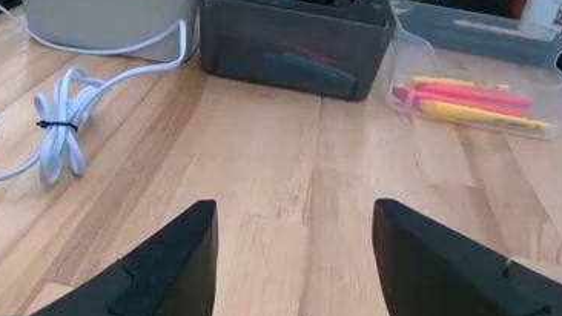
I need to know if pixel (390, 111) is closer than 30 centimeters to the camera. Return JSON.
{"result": false}

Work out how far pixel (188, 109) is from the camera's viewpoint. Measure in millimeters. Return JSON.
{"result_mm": 445}

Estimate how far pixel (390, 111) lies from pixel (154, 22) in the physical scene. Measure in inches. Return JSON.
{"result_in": 10.1}

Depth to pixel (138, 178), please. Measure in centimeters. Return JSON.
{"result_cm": 34.9}

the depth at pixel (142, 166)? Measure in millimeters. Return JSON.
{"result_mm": 362}

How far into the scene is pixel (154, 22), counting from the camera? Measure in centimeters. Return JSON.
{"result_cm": 48.7}

